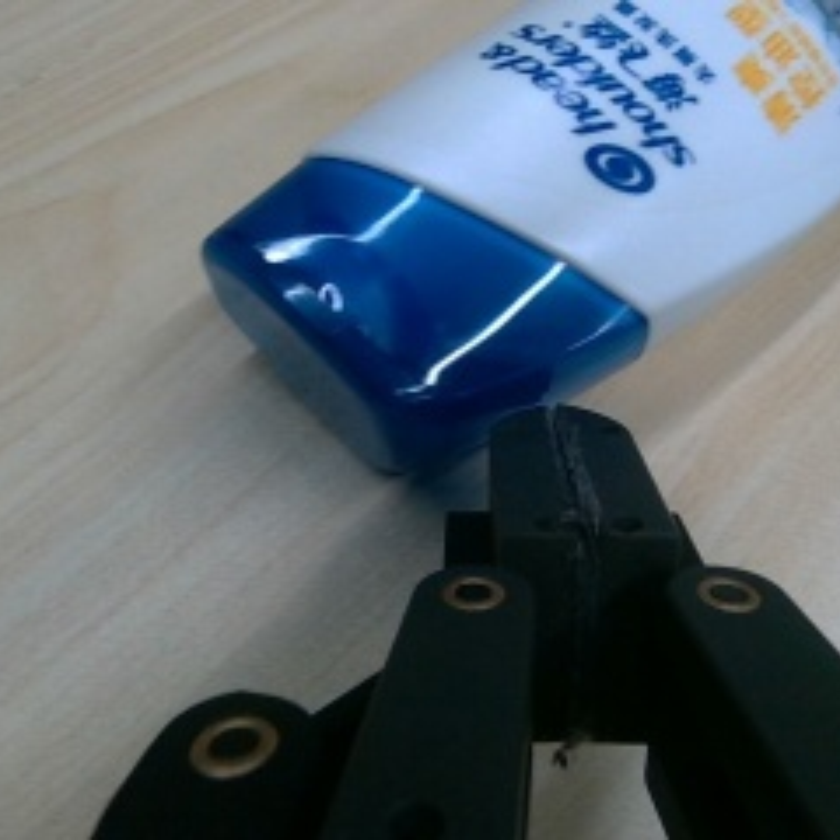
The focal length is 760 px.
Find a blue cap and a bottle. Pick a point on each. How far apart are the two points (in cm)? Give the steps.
Blue cap: at (432, 327), depth ≈ 10.1 cm
Bottle: at (575, 183), depth ≈ 10.8 cm
Difference in the image plane ≈ 2.9 cm
Depth difference = 10.8 − 10.1 = 0.7 cm
Total distance = √(difference in the image plane² + depth difference²) = √(2.9² + 0.7²) = 3.0 cm
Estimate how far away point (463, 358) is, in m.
0.102
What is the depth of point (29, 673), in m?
0.106
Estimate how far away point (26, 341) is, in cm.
12.5
